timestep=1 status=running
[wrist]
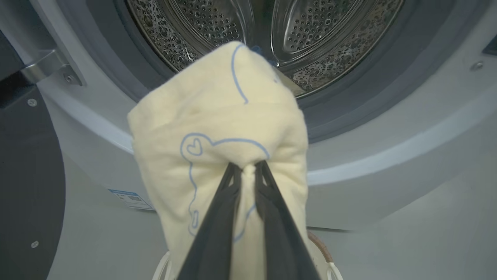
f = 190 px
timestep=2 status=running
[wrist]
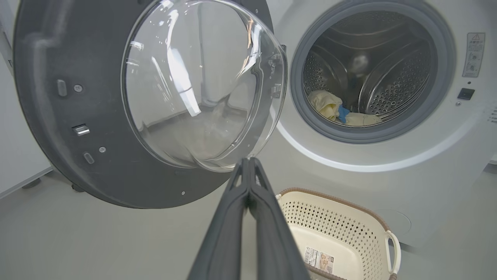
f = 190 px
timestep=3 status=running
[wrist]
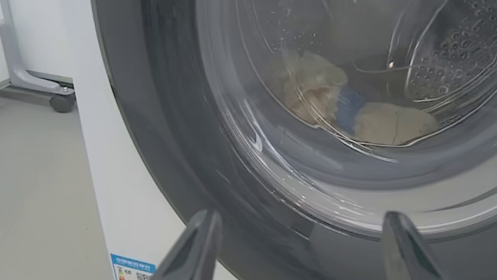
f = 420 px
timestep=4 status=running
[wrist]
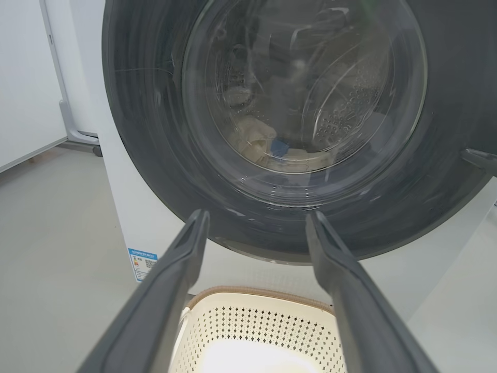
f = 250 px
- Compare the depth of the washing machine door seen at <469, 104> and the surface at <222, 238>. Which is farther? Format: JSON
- {"answer": "surface at <222, 238>"}
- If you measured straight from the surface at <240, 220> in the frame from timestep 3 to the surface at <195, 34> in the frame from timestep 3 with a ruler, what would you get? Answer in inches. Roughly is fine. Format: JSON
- {"answer_in": 7}
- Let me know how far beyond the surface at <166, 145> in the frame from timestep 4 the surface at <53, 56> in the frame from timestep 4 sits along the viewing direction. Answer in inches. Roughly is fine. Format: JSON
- {"answer_in": 26}
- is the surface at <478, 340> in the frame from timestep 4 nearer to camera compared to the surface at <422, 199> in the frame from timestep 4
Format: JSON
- {"answer": false}
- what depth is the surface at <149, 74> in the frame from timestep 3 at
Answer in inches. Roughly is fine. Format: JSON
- {"answer_in": 15}
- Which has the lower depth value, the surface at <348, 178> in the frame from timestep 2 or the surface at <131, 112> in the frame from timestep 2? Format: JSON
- {"answer": "surface at <131, 112> in the frame from timestep 2"}
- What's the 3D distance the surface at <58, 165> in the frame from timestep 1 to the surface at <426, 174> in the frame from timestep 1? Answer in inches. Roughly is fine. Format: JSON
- {"answer_in": 18}
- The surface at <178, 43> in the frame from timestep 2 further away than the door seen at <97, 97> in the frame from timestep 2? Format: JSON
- {"answer": true}
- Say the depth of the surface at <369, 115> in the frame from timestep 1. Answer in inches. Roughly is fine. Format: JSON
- {"answer_in": 8}
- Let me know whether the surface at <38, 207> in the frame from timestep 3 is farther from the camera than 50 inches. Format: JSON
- {"answer": false}
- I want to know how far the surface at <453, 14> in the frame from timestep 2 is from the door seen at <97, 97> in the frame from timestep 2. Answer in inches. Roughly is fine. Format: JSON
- {"answer_in": 23}
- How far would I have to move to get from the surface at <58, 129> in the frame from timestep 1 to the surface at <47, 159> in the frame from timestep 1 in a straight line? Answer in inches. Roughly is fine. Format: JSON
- {"answer_in": 4}
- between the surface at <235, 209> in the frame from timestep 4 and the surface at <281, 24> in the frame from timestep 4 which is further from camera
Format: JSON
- {"answer": "surface at <235, 209> in the frame from timestep 4"}
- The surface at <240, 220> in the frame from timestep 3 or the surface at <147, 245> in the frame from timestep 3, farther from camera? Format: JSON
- {"answer": "surface at <147, 245> in the frame from timestep 3"}
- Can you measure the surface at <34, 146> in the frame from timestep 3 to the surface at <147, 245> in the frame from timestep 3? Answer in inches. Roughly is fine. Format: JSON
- {"answer_in": 29}
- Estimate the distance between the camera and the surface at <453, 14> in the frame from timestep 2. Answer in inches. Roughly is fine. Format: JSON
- {"answer_in": 12}
